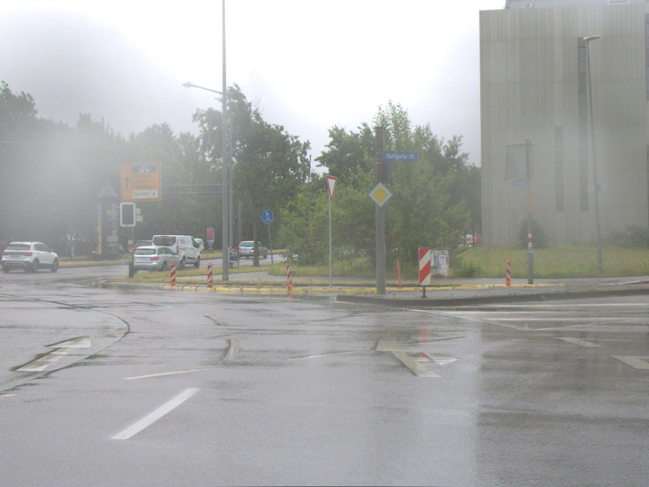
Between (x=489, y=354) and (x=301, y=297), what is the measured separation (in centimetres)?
1021

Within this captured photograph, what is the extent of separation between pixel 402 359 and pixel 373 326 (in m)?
0.89

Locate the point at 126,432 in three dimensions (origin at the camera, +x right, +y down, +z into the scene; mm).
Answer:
(-1363, 1286, 9559)

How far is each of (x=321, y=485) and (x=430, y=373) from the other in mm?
20438

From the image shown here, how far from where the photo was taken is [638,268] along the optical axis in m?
47.6

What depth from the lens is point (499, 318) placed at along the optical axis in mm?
27932

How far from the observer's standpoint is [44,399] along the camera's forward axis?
1150 cm

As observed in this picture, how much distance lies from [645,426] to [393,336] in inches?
702

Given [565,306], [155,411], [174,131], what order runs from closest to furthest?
1. [155,411]
2. [565,306]
3. [174,131]

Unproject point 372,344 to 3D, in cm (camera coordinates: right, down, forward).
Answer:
(99, 204, 2835)

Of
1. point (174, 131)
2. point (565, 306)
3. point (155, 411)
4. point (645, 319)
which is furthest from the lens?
point (174, 131)

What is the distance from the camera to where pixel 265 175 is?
77.9 metres

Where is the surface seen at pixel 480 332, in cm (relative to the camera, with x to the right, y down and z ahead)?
(315, 178, 2811)

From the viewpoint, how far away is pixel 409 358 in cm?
2828

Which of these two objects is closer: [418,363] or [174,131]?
[418,363]

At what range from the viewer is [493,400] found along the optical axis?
27993mm

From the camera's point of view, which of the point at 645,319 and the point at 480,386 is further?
the point at 480,386

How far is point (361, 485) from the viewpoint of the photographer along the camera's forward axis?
7863mm

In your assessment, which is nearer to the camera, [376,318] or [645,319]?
[645,319]

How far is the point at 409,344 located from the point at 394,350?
32cm

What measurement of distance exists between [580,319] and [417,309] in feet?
17.0

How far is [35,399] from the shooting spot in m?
11.6

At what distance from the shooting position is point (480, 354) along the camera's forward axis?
2818cm
